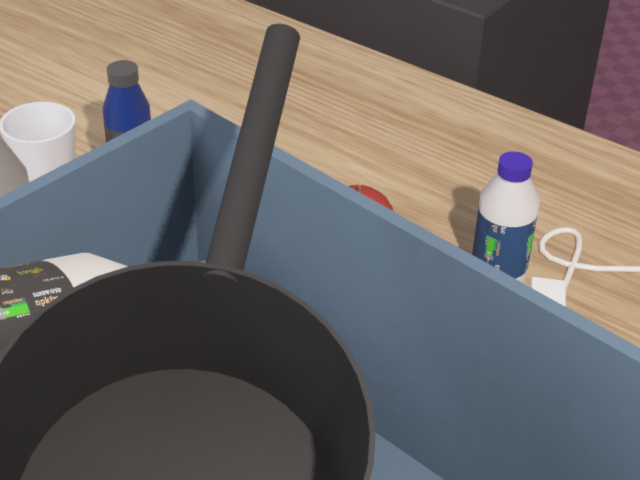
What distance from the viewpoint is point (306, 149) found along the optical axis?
4.096 feet

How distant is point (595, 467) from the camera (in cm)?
76.6

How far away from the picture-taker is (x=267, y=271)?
931 mm

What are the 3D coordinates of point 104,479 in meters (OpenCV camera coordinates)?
(-0.126, 0.140, 0.667)

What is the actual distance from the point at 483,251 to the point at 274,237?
241 mm

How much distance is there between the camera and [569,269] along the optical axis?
1092mm

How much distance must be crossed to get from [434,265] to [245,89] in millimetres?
614

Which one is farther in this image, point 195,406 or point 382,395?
point 382,395

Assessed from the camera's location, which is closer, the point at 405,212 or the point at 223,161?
the point at 223,161

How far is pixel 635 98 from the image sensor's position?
2.717 meters

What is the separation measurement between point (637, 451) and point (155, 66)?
836 millimetres

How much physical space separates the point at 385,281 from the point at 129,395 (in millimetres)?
219

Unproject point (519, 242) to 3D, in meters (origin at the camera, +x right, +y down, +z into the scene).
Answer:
(0.181, 0.002, 1.036)

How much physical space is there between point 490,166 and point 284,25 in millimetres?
572

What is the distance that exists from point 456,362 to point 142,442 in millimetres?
246

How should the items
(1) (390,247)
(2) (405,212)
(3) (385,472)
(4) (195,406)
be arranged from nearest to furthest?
(4) (195,406), (1) (390,247), (3) (385,472), (2) (405,212)

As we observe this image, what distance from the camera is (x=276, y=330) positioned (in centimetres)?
65.3

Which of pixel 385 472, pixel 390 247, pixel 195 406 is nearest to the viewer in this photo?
pixel 195 406

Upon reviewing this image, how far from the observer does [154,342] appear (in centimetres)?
68.5

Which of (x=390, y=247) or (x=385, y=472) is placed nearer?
(x=390, y=247)

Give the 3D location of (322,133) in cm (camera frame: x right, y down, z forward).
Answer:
(0.3, -11.9, 127.4)

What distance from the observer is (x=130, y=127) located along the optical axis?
1.109 meters

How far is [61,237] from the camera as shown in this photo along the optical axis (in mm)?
856
